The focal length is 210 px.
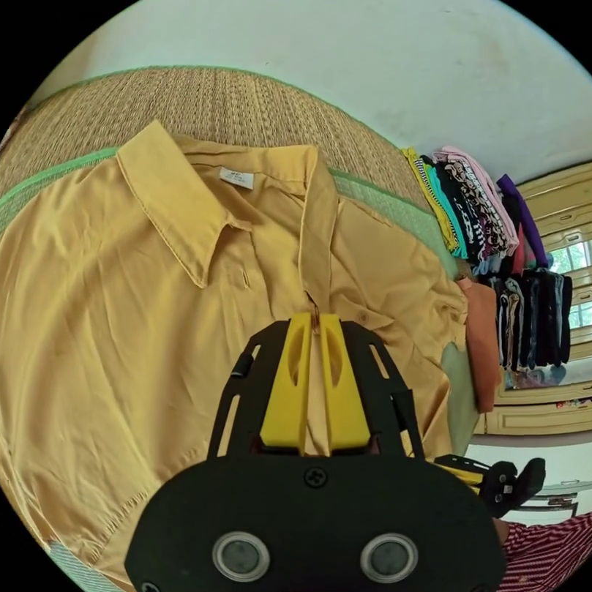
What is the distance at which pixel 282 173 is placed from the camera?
0.21 metres

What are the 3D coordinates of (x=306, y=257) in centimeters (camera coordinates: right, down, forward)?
(1.0, -3.6, 19.3)

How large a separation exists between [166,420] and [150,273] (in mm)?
105

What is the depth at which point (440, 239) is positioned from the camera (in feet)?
1.57

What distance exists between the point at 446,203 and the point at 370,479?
0.69m

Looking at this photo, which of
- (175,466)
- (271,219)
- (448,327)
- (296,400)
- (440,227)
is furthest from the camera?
(440,227)

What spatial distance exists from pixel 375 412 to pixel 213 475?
0.06 meters

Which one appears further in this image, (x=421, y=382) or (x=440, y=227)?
(x=440, y=227)

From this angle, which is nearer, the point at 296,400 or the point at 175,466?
the point at 296,400

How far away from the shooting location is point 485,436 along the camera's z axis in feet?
2.88

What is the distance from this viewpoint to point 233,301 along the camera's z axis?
0.524 feet

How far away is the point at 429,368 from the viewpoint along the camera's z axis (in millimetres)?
269

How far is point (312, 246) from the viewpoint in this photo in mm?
204

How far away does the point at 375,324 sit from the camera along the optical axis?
22.8 centimetres

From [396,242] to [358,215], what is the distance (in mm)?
85

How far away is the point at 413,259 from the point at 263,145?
28.7 centimetres

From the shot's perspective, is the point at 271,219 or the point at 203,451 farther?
the point at 271,219

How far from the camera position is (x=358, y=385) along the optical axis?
0.07 metres

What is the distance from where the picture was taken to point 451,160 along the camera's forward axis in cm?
43.4

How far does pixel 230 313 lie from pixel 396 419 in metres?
0.13

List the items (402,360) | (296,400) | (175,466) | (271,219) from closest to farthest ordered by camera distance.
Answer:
(296,400) < (175,466) < (271,219) < (402,360)

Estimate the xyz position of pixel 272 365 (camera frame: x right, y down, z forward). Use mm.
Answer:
(-10, 30, 85)

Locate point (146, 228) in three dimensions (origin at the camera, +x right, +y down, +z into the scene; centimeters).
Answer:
(-11.6, -5.5, 13.5)
